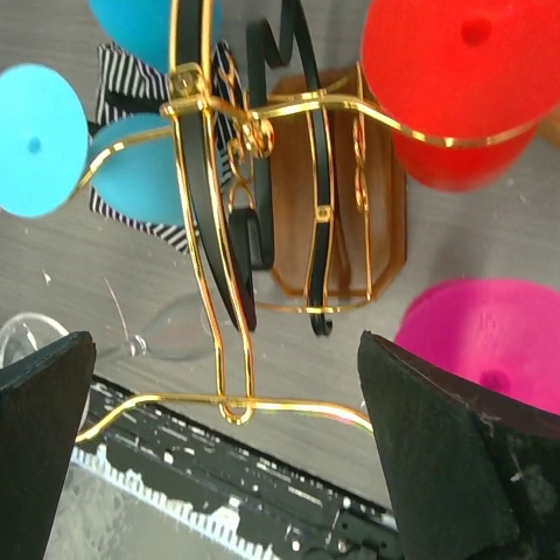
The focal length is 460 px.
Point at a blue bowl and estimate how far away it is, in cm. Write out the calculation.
Position in the image: (30, 137)
Opposite edges: (30, 64), (30, 217)
Span in the image = 217 - 64 = 153 px
Physical span ~ 7.5 cm
Depth = focal length * physical span / span in the image = 460 * 7.5 / 153 = 22.5 cm
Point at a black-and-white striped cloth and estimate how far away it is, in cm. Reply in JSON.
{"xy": [126, 76], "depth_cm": 50.2}
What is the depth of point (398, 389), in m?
0.113
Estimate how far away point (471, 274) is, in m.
0.401
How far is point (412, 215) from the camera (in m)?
0.415
